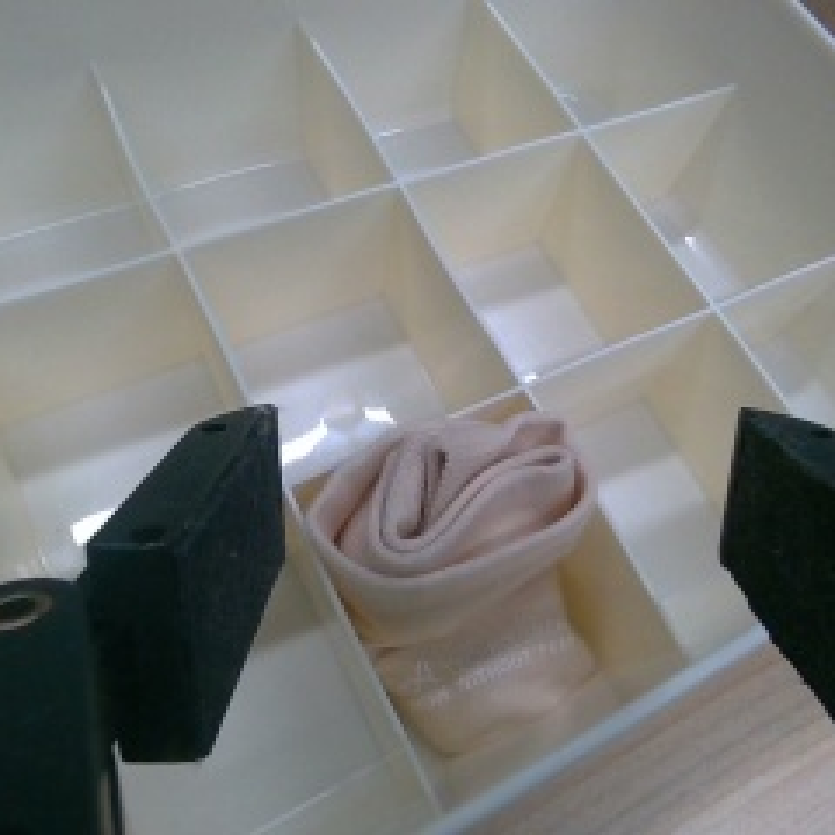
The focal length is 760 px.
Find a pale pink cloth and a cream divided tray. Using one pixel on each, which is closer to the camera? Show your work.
Pale pink cloth: at (450, 513), depth ~ 14.1 cm
Cream divided tray: at (85, 220), depth ~ 22.7 cm
Comparison: 14.1 < 22.7
Closer: pale pink cloth
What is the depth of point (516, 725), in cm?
16.5
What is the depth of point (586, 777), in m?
0.183
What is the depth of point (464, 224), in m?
0.220
